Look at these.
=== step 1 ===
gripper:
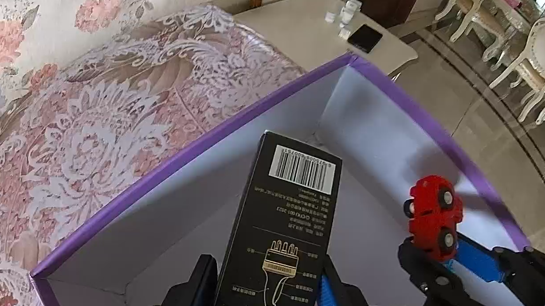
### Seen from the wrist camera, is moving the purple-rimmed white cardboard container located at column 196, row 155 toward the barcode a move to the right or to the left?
right

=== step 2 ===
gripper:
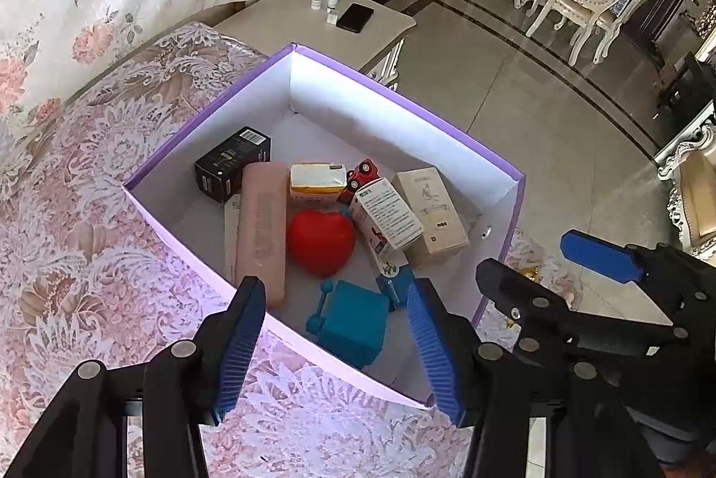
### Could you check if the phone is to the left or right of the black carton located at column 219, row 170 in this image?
right

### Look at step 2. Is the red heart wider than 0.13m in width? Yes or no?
no

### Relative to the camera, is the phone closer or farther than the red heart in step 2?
farther

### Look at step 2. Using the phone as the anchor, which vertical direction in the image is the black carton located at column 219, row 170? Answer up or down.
down

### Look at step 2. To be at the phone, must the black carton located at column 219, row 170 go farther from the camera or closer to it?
farther

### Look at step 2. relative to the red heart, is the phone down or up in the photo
up

